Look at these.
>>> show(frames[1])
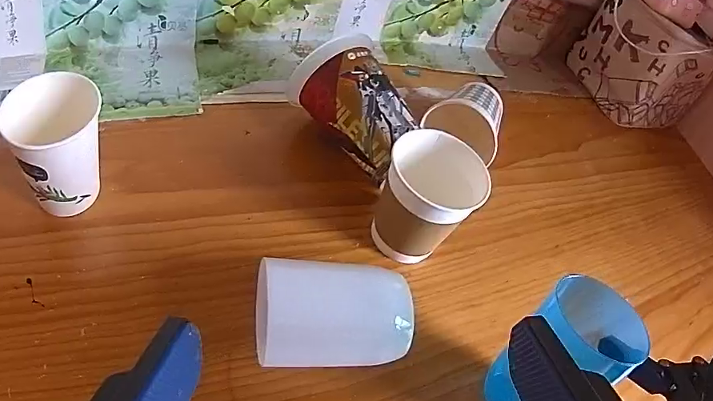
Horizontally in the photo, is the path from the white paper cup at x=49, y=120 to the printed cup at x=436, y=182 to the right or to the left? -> right
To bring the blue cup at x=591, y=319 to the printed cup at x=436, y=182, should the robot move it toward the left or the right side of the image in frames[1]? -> left
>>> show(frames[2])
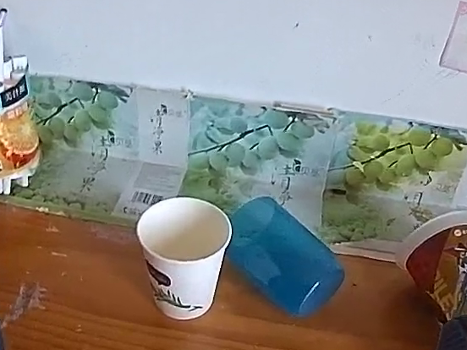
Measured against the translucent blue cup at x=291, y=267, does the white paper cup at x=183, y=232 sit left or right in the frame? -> left
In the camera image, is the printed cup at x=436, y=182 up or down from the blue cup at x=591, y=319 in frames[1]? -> up
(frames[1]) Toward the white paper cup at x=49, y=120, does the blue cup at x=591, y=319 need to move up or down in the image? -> up
